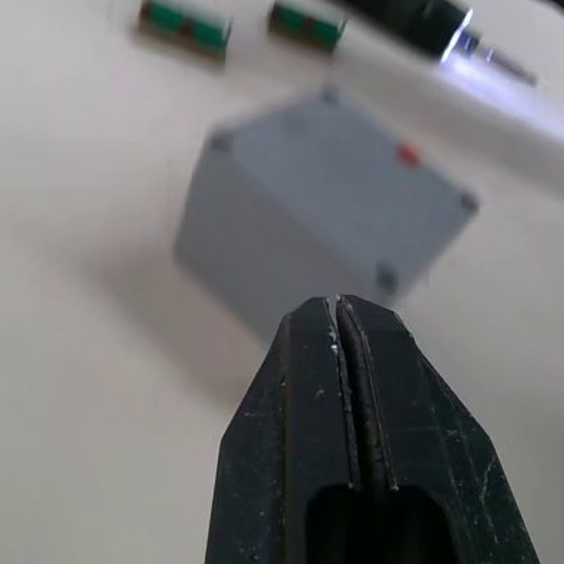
[request] The box: how wide in m? A rough figure will do.
[reply] about 0.08 metres
[request] Estimate how far from the lens the box is. In m, please. A rough figure will do.
[reply] about 0.18 metres
